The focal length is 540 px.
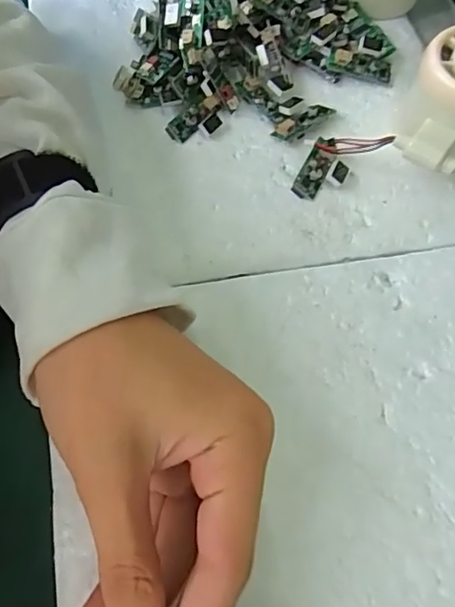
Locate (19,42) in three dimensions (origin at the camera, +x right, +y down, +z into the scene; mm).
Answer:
(-106, -134, 246)

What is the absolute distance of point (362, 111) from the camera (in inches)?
12.99

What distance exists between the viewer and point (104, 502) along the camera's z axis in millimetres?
178

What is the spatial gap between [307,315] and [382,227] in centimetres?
6.7

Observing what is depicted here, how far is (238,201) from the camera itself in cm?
29.4

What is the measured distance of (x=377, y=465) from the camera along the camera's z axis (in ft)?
0.828

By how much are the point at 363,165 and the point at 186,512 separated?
20.4cm

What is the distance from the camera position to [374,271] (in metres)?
0.289

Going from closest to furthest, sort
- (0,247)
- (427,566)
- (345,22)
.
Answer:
1. (0,247)
2. (427,566)
3. (345,22)

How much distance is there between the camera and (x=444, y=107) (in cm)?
27.9

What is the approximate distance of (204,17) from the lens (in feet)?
0.998

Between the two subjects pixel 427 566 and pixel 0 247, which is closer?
pixel 0 247

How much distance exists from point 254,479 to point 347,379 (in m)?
0.095

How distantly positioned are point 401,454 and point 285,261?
10.0cm

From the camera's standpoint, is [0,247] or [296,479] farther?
[296,479]

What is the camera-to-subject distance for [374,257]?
0.294 metres

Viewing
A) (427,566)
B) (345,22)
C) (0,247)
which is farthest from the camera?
(345,22)

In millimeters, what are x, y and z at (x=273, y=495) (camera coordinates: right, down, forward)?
(15, 76, 241)

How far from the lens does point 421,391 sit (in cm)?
26.9

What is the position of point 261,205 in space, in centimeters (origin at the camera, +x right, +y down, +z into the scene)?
(1.5, -5.5, 29.4)

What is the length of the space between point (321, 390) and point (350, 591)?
0.075 m

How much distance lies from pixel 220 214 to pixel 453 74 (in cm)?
12.9
